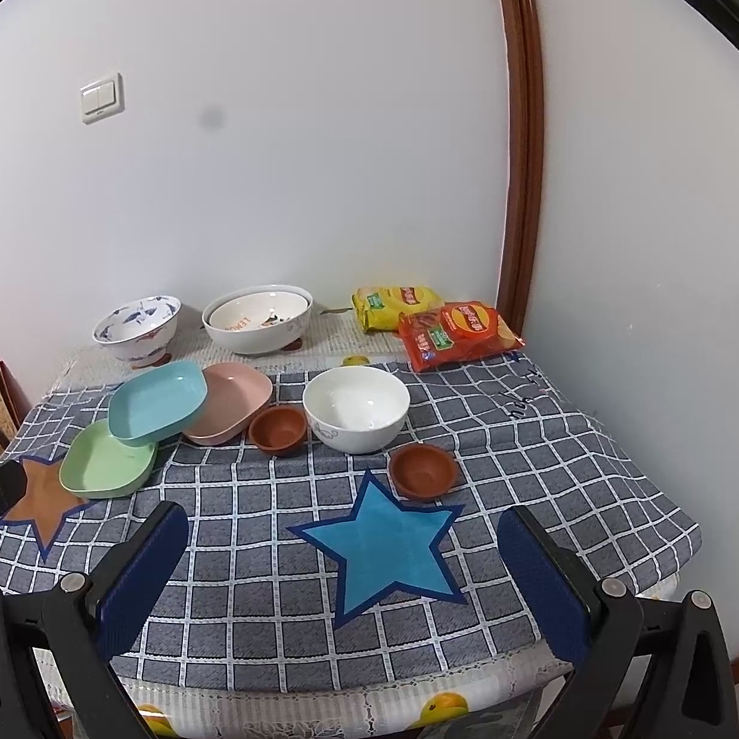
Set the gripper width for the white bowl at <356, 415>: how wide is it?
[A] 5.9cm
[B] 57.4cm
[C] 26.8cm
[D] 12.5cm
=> [D] 12.5cm
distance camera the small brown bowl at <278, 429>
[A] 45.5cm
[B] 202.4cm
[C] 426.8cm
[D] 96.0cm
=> [A] 45.5cm
